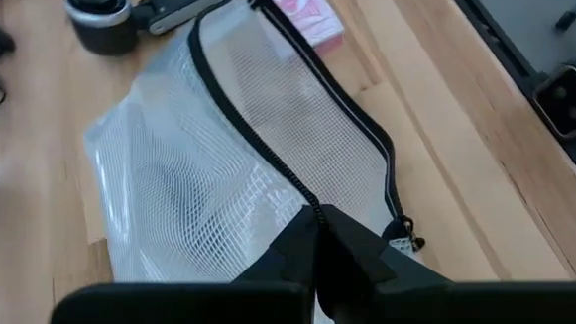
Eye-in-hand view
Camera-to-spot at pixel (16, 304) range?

around 0.282 m

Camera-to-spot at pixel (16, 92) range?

around 0.370 m

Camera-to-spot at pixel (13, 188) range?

around 0.326 m

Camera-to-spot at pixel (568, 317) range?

around 0.035 m

